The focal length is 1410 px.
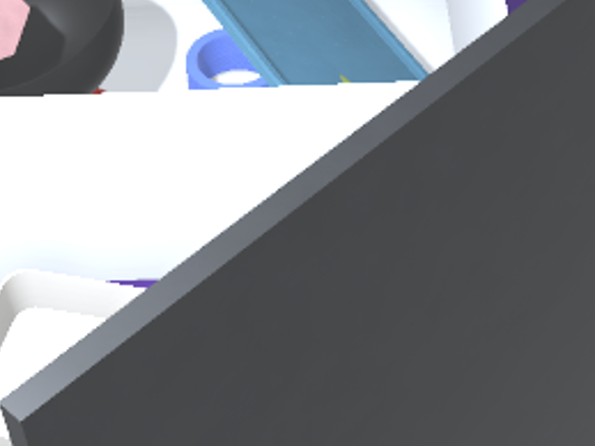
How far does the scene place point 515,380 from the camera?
138.9 cm

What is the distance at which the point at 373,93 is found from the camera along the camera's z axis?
115.1cm

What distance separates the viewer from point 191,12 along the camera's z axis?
1.563m

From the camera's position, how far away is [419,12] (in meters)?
1.555

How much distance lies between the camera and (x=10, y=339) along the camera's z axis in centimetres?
126.3

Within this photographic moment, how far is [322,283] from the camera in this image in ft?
3.196

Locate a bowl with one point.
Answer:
(56,33)

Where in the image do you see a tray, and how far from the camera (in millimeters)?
(304,28), 1417 millimeters
